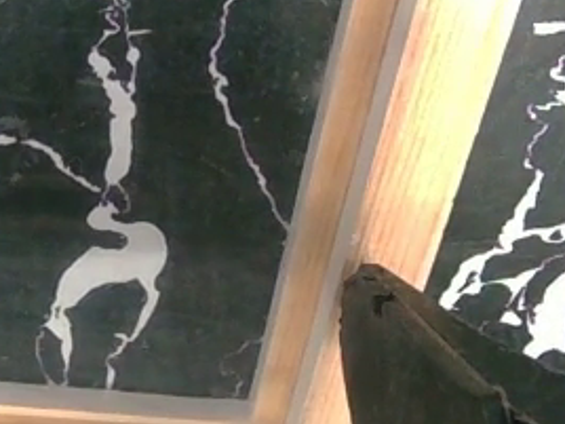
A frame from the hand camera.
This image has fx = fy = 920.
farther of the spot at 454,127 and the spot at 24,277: The spot at 24,277
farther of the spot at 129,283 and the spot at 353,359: The spot at 129,283
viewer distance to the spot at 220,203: 17 cm
